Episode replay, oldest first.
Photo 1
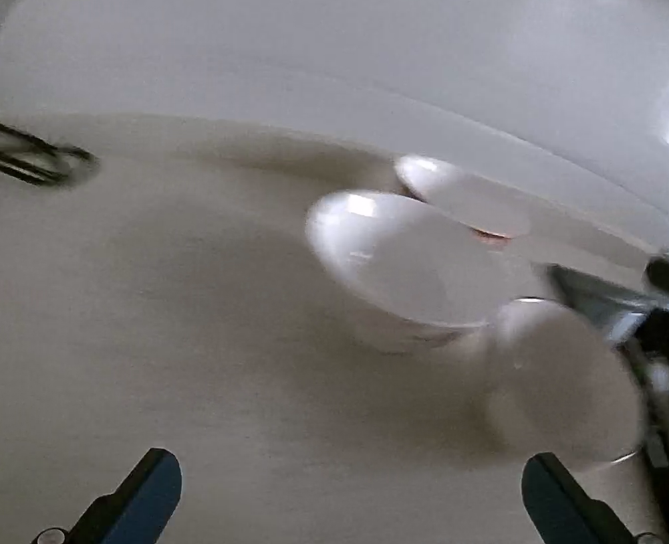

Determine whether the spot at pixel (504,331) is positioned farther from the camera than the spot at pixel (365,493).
Yes
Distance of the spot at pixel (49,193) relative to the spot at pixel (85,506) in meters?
~0.242 metres
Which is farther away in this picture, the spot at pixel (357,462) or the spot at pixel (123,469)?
The spot at pixel (357,462)
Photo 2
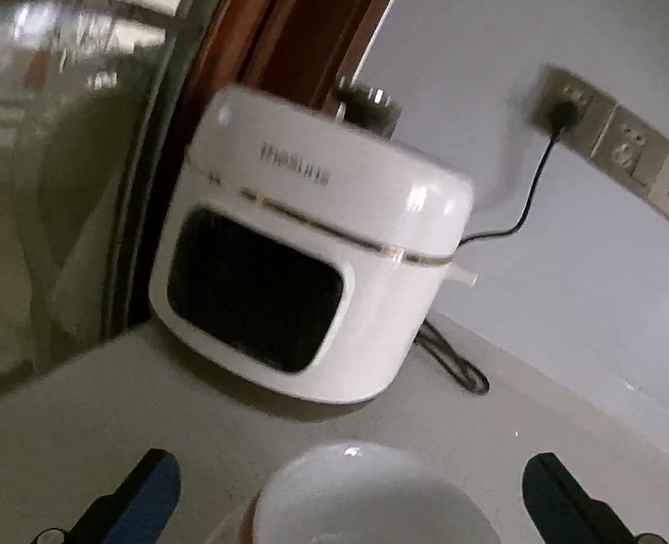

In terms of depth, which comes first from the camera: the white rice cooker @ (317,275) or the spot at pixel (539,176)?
The white rice cooker @ (317,275)
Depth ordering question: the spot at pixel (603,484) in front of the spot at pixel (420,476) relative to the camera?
No
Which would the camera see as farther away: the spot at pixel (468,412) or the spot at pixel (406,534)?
The spot at pixel (468,412)
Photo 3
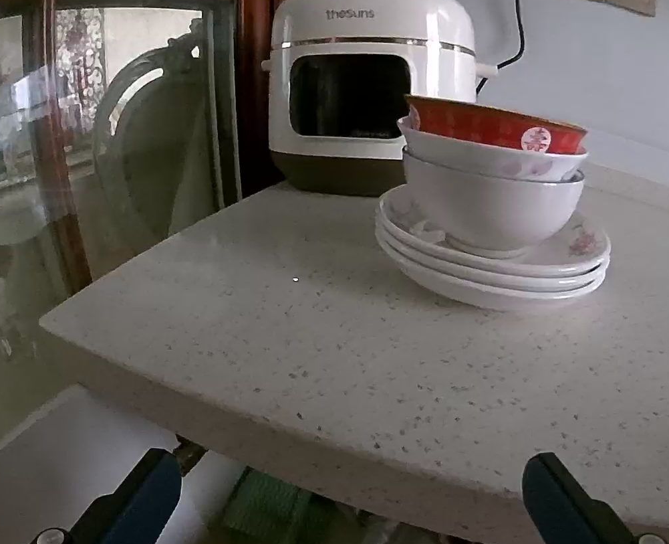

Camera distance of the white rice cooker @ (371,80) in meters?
~0.335 metres
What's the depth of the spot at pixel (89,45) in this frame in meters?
~0.338 metres
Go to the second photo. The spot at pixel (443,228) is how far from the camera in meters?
~0.255 metres
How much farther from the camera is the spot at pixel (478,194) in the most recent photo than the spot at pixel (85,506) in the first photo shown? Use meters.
0.069 metres
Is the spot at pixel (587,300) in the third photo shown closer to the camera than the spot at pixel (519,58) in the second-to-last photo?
Yes
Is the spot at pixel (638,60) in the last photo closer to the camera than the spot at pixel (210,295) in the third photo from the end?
No
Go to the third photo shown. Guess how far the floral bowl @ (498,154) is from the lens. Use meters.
~0.181 metres
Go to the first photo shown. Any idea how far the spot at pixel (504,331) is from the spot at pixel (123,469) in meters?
~0.207 metres
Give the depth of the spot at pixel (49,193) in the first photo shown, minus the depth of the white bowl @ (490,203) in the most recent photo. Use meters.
0.068 metres
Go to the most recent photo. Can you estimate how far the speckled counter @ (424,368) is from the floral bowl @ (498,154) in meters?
~0.107 metres
